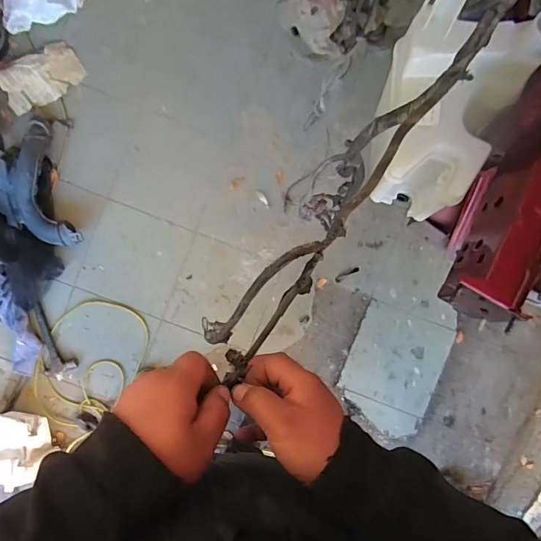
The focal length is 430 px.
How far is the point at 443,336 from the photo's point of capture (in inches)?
57.53

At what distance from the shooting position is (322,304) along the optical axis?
57.25 inches

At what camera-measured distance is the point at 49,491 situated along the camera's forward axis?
0.251 m

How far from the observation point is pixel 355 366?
4.636 ft

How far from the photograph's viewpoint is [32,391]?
3.918 feet

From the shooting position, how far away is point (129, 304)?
52.31 inches

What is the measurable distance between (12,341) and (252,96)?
1.070 metres

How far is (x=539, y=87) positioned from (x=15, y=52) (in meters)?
1.452

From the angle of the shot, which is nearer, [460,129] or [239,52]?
[460,129]

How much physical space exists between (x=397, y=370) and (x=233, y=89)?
101.3cm

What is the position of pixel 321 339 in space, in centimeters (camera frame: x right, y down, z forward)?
(15.5, 24.2, 143.4)

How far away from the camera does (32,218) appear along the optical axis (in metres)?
1.258

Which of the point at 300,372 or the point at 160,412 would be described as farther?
the point at 300,372

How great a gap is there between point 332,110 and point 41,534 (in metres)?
1.463

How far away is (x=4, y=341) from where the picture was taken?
125.2 centimetres

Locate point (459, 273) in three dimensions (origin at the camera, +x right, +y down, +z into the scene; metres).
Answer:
(0.243, 0.015, 0.631)

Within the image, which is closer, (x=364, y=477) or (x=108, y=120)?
(x=364, y=477)

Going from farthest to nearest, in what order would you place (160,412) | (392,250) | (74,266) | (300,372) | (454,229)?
(392,250) → (74,266) → (454,229) → (300,372) → (160,412)

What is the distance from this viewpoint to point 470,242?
0.654 metres

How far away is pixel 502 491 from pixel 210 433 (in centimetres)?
151.8

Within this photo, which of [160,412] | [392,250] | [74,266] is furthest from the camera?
[392,250]

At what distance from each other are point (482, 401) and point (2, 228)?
1.614 metres

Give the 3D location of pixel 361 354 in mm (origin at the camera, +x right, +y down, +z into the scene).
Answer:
(283, 286, 1421)
